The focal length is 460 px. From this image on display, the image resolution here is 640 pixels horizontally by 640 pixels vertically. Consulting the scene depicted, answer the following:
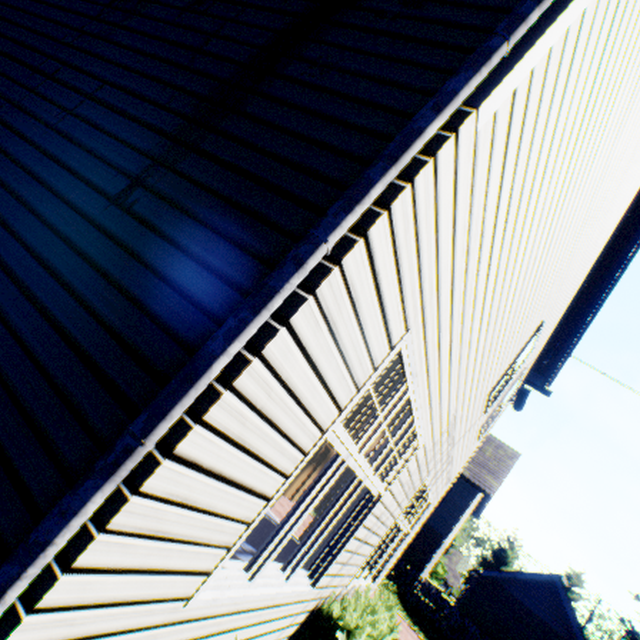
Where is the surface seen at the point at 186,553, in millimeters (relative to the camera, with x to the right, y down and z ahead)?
(-652, 1131, 2183)

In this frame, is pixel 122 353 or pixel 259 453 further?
pixel 259 453

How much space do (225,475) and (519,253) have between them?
11.0ft

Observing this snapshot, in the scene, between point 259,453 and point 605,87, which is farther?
point 605,87

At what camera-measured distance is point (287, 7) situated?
9.70ft

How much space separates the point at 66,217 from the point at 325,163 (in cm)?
149

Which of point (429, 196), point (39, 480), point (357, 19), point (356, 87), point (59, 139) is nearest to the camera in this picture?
point (39, 480)

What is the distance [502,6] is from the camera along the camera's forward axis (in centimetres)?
244

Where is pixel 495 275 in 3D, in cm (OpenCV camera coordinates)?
(146, -38, 396)

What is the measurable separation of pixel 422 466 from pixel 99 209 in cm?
534

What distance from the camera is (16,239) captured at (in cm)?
249

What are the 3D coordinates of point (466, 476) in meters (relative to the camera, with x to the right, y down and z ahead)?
(8.34, 9.01, 27.15)

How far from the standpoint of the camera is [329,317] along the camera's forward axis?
2.07 metres

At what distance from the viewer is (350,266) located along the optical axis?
1981 mm

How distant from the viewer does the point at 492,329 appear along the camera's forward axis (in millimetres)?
5082

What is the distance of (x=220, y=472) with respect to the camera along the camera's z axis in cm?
203

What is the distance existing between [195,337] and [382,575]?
31.8 feet

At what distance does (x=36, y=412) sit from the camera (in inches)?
74.3

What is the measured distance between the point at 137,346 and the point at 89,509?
67cm

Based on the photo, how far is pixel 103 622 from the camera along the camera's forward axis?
6.26 ft

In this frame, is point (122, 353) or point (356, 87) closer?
point (122, 353)

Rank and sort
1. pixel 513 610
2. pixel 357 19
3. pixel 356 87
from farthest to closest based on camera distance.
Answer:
pixel 513 610
pixel 357 19
pixel 356 87

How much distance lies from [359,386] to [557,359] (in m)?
9.75
